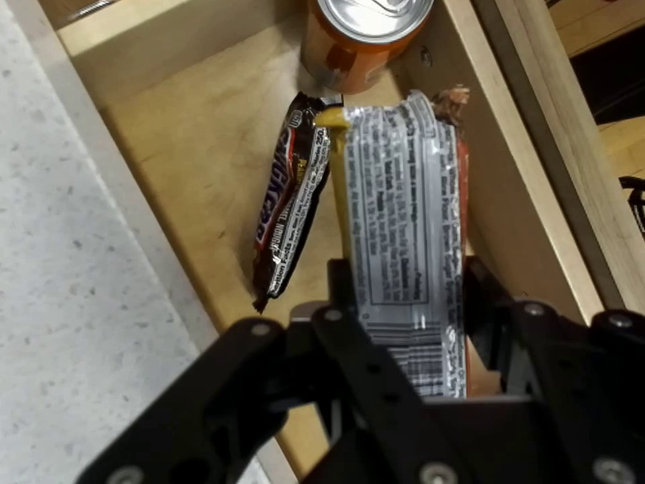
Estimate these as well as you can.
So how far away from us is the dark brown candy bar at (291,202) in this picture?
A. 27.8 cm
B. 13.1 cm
A
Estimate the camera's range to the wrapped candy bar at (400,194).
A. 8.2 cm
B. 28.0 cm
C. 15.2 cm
C
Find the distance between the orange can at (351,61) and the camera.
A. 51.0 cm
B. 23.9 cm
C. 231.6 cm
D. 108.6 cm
B
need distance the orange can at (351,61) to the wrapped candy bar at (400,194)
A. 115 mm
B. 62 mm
A
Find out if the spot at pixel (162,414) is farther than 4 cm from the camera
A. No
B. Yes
B
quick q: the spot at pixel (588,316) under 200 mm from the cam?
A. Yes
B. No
B
